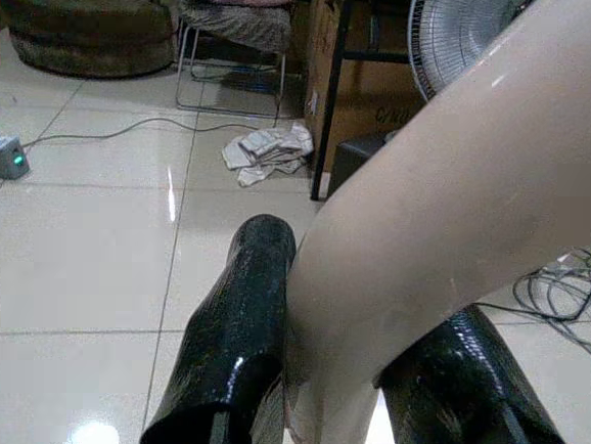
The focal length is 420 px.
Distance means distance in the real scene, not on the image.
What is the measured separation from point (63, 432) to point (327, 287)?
2.743 feet

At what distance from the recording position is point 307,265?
0.207 ft

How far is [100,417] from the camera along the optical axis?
73.5 cm

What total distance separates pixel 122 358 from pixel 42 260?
13.49 inches

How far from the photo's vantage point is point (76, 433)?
712 mm

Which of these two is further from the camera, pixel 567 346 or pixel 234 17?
pixel 234 17

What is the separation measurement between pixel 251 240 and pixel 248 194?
3.899 ft

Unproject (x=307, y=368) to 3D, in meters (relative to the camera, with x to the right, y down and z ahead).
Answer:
(0.002, 0.024, 0.070)

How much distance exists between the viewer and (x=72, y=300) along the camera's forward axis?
2.958 ft

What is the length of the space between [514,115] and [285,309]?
0.04m

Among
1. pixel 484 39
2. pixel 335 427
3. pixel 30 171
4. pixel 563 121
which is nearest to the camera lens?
pixel 563 121

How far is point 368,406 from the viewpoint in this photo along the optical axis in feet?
0.27

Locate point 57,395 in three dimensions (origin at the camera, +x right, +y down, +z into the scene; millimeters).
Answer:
(-428, 312, 756)

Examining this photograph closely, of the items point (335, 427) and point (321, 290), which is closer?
point (321, 290)

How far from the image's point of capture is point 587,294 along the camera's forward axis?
3.639ft

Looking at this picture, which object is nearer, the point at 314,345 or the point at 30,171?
the point at 314,345

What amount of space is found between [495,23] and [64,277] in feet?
3.43

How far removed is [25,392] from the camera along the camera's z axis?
0.75 m

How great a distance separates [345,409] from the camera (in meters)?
0.08

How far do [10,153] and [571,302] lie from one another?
1.57m

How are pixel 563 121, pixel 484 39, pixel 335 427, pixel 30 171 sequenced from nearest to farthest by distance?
pixel 563 121 → pixel 335 427 → pixel 484 39 → pixel 30 171

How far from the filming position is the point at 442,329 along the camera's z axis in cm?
6.1

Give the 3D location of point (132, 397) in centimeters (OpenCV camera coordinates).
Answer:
(-29.8, 32.1, 76.8)
